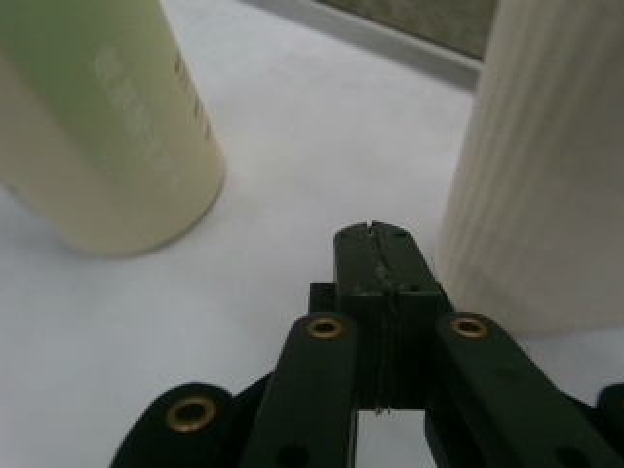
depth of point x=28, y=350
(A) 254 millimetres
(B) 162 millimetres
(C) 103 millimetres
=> (B) 162 millimetres
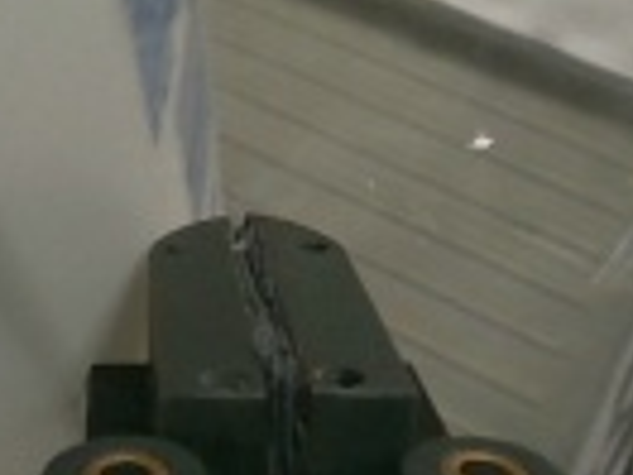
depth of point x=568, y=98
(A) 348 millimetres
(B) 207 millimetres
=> (B) 207 millimetres
